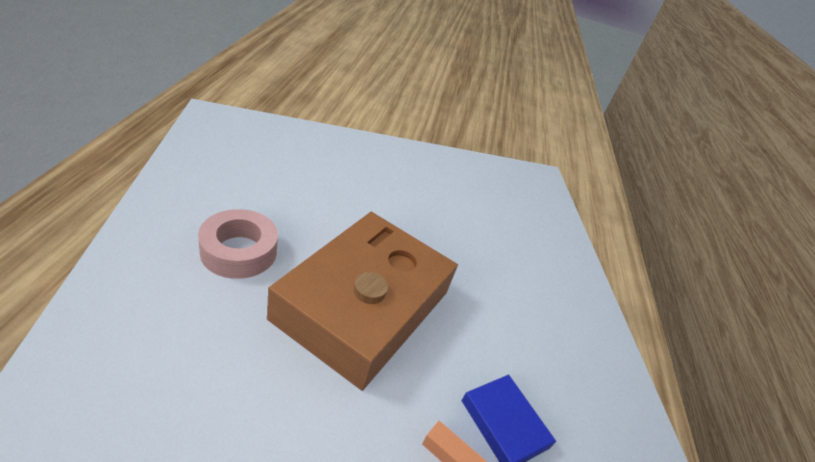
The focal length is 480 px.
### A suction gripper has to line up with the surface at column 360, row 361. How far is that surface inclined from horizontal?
89°

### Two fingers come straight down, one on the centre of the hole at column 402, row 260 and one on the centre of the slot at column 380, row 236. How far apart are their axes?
3cm

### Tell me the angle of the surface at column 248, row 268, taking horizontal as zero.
90°

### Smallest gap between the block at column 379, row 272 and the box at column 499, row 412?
5cm

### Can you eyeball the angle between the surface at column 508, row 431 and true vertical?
90°

